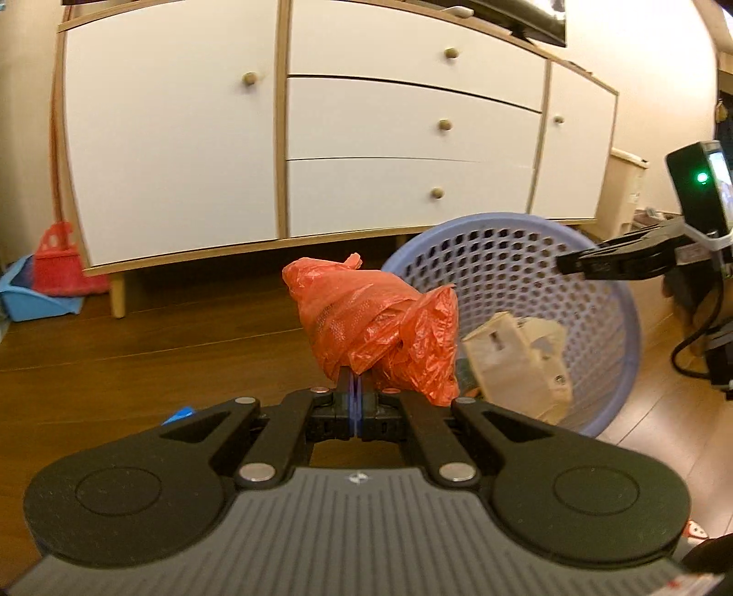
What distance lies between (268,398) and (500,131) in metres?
0.68

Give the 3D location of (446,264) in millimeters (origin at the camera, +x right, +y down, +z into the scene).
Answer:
(90, -26, 335)

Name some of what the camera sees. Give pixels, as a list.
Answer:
- red bag (374, 330)
- carton (517, 362)

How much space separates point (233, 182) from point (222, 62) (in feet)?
0.66

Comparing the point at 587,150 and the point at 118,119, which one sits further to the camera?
the point at 587,150

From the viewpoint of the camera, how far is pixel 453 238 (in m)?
0.33

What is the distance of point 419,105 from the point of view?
54.0 centimetres

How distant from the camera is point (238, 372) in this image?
1.556ft

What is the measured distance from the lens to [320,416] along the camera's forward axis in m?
0.09

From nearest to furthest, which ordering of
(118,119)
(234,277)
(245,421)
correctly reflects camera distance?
(245,421), (118,119), (234,277)

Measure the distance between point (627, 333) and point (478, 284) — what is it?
16.9 cm

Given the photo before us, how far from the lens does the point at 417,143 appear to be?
579 mm

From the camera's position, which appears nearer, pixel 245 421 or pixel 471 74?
pixel 245 421

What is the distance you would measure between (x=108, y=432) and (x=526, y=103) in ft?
3.23

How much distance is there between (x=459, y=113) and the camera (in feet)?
1.88

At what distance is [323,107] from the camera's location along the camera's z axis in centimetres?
49.3

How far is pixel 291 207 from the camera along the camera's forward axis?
22.31 inches

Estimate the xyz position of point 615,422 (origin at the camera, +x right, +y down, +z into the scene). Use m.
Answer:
(0.400, 0.204, 0.379)
